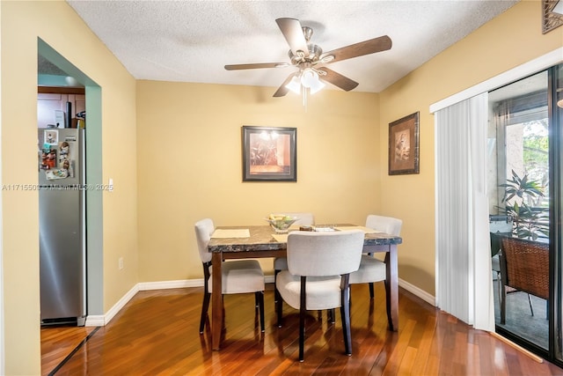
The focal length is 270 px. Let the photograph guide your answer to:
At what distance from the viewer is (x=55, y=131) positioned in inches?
88.6

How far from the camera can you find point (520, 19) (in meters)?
1.87

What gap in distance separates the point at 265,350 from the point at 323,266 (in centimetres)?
81

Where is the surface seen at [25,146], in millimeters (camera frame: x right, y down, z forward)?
(-1396, -226, 1456)

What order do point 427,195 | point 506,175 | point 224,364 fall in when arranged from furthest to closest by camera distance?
point 427,195
point 506,175
point 224,364

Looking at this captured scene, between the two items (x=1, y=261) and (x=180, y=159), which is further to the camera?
(x=180, y=159)

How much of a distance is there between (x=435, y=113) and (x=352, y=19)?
1.29 meters

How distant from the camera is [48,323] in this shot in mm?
2303

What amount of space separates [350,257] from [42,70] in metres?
3.36

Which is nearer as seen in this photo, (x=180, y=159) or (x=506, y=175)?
(x=506, y=175)

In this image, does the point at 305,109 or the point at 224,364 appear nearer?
the point at 224,364

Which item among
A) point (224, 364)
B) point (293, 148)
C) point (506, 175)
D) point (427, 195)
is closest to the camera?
point (224, 364)

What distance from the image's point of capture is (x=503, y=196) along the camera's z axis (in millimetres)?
2160

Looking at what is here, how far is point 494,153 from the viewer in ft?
7.32

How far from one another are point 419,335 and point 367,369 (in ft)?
2.21

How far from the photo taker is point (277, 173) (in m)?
3.43

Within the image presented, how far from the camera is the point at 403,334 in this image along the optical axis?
2.14 m

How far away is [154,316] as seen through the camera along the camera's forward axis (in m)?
2.50

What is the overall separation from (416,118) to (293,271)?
7.41ft

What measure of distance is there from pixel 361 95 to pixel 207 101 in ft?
6.80

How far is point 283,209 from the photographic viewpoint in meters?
3.46

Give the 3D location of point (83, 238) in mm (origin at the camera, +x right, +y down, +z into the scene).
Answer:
(-1695, 429, 2277)

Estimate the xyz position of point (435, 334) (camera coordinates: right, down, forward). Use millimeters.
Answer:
(1241, 1174, 2143)
